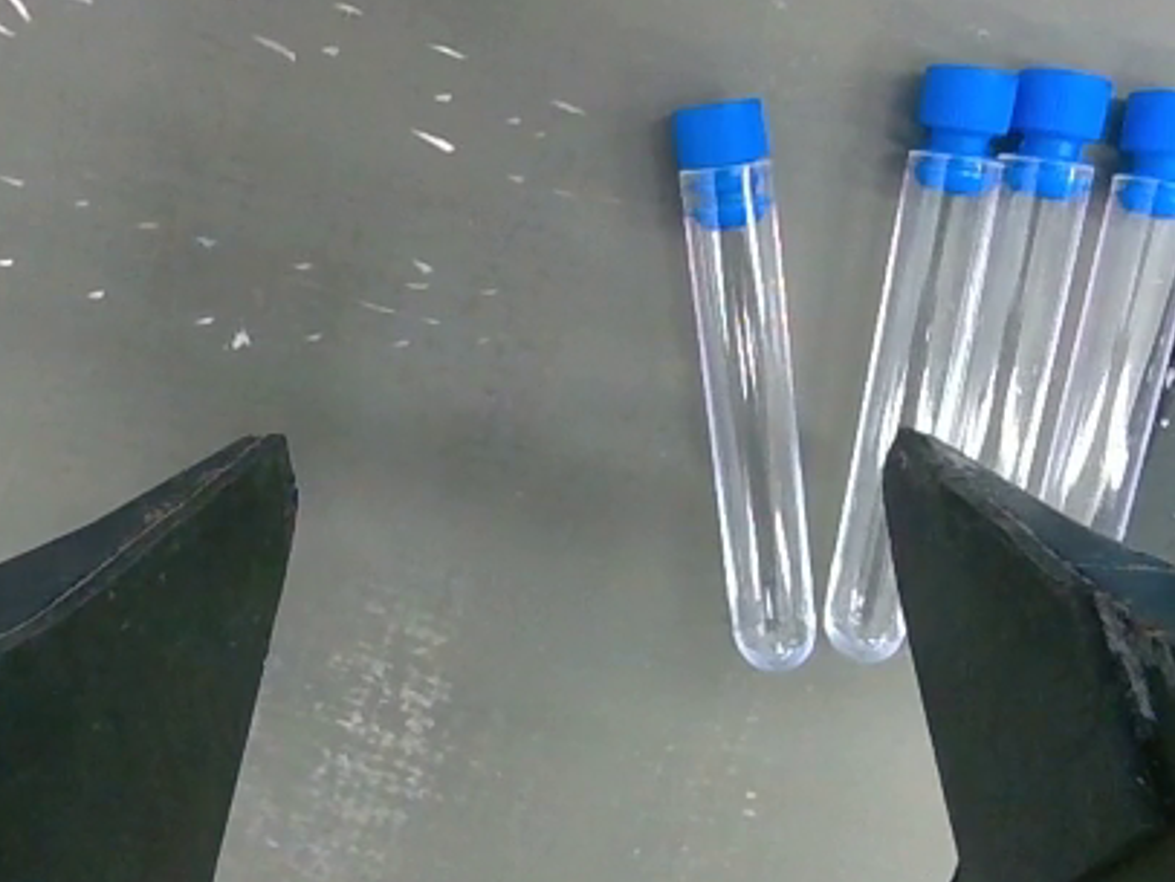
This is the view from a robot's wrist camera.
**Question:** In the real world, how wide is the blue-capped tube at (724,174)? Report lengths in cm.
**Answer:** ~1.4 cm.

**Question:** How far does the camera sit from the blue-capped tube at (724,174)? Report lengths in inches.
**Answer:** ~6.1 in.

